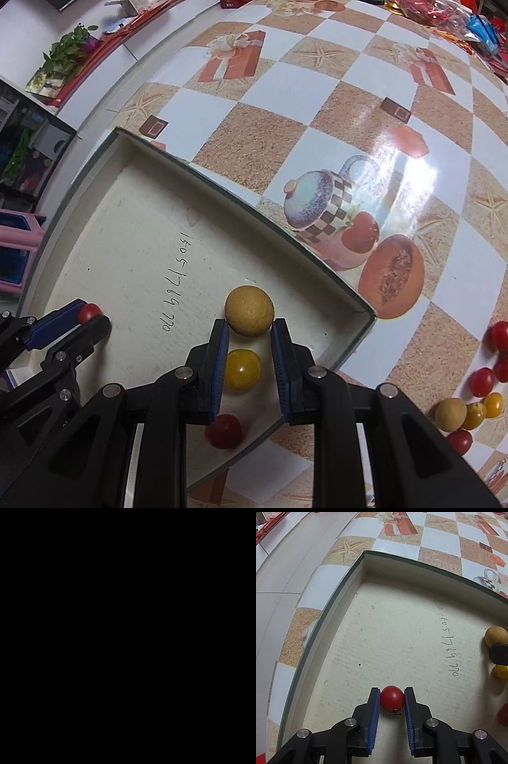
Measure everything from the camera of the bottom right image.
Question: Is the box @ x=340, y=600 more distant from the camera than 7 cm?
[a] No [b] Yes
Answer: b

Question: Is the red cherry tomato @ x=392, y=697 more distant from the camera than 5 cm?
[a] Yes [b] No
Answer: a

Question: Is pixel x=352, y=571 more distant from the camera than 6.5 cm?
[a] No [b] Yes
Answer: b

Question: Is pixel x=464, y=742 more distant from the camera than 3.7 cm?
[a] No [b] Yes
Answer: b

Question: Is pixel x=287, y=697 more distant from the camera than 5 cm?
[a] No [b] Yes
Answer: b

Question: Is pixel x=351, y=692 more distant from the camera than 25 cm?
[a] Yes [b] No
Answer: b

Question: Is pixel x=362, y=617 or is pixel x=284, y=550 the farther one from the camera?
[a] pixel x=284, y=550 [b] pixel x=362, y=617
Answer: a

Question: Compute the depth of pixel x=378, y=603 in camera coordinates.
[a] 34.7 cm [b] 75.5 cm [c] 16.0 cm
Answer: c

